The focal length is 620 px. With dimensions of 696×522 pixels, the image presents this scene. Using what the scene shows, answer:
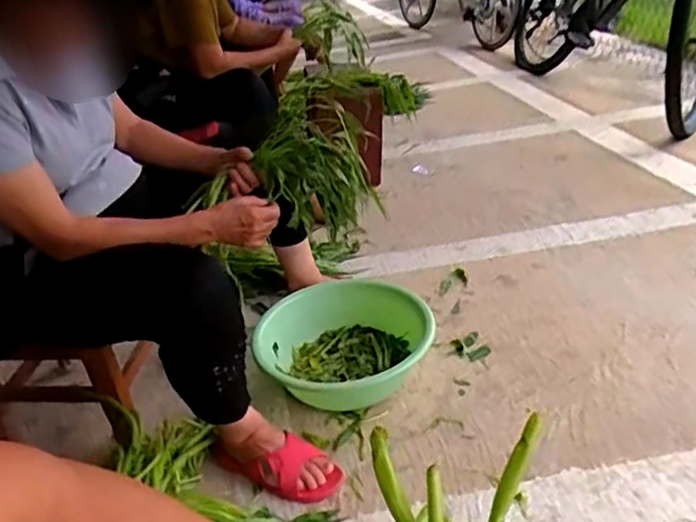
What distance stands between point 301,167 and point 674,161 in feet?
4.867

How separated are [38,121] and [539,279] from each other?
1.145m

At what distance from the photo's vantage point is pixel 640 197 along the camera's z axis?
6.046ft

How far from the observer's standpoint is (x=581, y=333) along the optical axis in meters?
1.328

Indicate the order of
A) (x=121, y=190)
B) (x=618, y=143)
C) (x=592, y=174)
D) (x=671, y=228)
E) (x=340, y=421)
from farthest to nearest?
(x=618, y=143)
(x=592, y=174)
(x=671, y=228)
(x=340, y=421)
(x=121, y=190)

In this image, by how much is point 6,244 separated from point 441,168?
4.994 feet

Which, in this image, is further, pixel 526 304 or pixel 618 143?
pixel 618 143

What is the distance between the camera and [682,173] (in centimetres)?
198.0

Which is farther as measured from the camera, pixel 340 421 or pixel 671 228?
pixel 671 228

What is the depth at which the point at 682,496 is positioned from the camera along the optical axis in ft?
3.241

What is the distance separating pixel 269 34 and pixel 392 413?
1.357m

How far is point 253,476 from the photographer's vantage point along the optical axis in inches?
41.24

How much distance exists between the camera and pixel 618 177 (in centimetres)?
195.8

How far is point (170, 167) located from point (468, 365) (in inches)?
28.39

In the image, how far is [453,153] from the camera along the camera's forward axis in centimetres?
228.6

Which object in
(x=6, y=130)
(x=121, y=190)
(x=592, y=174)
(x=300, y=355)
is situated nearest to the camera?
(x=6, y=130)

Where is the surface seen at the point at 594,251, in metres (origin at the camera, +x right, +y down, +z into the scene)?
(0.627, -0.024, 1.633)

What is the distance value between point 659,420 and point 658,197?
0.910 meters

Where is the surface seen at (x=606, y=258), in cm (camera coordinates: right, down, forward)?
(64.2, -0.7, 159.3)

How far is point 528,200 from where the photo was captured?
6.303 ft

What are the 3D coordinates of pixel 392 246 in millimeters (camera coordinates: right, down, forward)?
(126, -42, 1787)

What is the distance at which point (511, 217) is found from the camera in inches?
72.97

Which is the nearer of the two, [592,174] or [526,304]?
[526,304]
